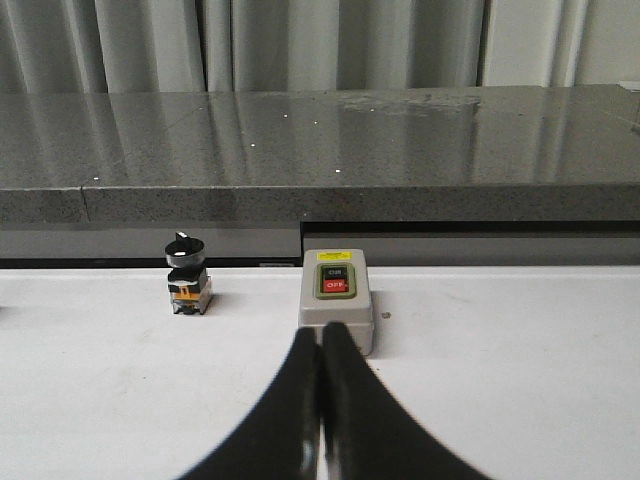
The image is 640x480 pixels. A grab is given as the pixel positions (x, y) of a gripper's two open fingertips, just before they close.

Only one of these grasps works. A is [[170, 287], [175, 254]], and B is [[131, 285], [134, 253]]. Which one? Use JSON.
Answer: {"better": "A", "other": "misses"}

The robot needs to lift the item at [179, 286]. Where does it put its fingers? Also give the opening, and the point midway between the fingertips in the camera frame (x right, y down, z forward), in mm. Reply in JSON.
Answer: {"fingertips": [[152, 286], [222, 252]], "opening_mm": 79, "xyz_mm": [-117, 37, 454]}

